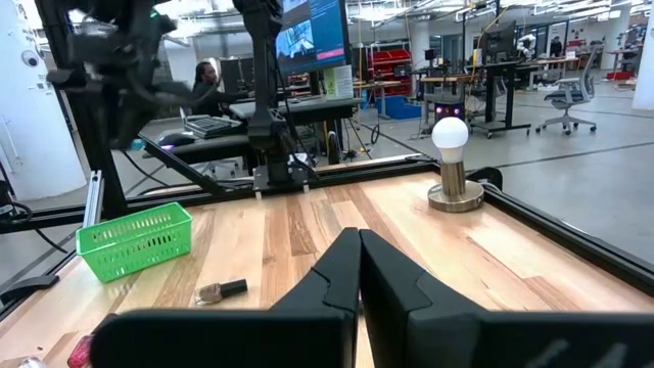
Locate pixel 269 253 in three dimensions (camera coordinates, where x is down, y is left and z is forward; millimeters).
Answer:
(104, 89, 506)

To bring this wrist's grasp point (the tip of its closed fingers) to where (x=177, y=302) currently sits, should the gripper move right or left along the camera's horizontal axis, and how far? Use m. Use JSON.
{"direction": "left", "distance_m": 0.197}

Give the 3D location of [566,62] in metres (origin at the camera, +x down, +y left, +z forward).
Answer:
(-1.683, -3.304, 4.519)

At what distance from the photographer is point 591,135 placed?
3.963m

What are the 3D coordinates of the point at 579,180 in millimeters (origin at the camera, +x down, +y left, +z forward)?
(-37, -2149, 2786)

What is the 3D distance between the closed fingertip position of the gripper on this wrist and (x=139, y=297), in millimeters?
424

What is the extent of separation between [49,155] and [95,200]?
147.84 inches

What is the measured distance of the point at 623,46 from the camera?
443.8 centimetres

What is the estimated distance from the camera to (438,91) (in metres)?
4.799

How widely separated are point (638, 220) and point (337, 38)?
2.330m

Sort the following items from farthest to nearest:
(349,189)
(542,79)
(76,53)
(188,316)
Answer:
(542,79) > (349,189) > (76,53) > (188,316)

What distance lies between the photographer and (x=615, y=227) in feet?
6.697

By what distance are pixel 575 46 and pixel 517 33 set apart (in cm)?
116.9

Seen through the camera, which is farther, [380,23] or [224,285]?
[380,23]

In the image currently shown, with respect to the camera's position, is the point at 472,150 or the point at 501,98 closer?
the point at 472,150

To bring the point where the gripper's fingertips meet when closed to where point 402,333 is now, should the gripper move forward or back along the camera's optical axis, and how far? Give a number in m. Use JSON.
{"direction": "back", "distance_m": 0.049}

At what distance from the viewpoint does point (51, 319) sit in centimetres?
40.1

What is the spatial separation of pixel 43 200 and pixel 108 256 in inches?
160.66

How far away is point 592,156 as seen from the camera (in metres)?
3.279

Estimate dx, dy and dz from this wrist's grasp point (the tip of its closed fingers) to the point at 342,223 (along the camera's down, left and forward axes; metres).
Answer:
(0.049, -0.016, 0.469)

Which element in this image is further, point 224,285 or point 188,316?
point 224,285

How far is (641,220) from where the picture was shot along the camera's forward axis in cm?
209.1

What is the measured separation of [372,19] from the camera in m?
4.691

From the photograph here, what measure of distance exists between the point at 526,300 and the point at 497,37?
15.044 feet

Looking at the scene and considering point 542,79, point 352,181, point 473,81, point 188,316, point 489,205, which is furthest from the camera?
point 542,79

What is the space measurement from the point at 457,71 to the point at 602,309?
501.1 cm

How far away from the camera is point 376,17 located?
4.683 meters
